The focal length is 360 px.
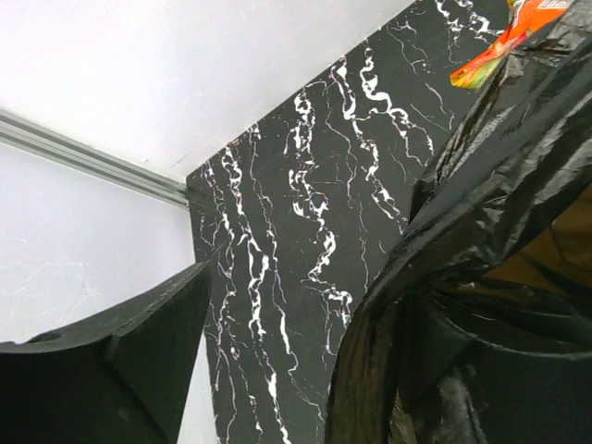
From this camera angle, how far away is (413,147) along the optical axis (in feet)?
1.402

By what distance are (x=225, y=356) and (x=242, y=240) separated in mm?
169

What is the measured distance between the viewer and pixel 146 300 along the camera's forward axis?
0.350ft

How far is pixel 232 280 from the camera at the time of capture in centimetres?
54.5

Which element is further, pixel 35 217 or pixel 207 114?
pixel 207 114

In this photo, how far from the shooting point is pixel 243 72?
0.518 metres

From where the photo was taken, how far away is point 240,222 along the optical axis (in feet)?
1.861

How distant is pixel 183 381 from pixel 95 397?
0.159 ft

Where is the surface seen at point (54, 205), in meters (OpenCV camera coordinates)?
(-0.338, -0.027, 0.496)

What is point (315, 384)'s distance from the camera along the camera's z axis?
1.379 ft

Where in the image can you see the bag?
[481,222]

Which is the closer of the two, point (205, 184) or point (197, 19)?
point (197, 19)

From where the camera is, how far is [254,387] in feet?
1.539

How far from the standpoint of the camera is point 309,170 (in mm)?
512

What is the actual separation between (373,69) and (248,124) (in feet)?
0.739

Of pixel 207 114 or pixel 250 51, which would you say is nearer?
pixel 250 51

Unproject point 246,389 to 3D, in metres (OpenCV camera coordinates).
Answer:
(-0.067, 0.218, 0.476)

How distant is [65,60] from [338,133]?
356 mm
